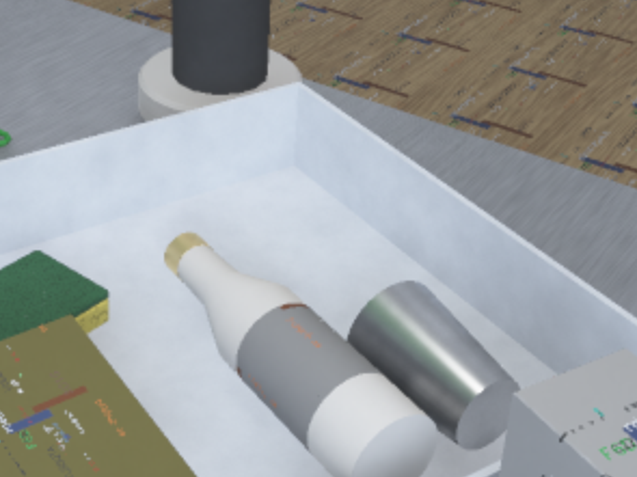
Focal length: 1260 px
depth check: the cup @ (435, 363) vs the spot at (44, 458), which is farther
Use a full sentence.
Depth comparison of the cup @ (435, 363) and the spot at (44, 458): the farther is the cup @ (435, 363).

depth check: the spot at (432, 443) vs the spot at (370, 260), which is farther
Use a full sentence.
Depth comparison of the spot at (432, 443) and the spot at (370, 260): the farther is the spot at (370, 260).

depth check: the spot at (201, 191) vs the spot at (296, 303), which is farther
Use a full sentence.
Depth comparison of the spot at (201, 191) and the spot at (296, 303): the farther is the spot at (201, 191).

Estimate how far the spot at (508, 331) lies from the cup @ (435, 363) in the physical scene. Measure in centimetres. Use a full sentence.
The cup @ (435, 363) and the spot at (508, 331) sit about 13.1 cm from each other.

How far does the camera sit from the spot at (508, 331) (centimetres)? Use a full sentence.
The spot at (508, 331) lies at roughly 83.7 cm from the camera.

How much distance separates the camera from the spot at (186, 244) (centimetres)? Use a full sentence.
In camera coordinates, the spot at (186, 244) has a depth of 82.6 cm.

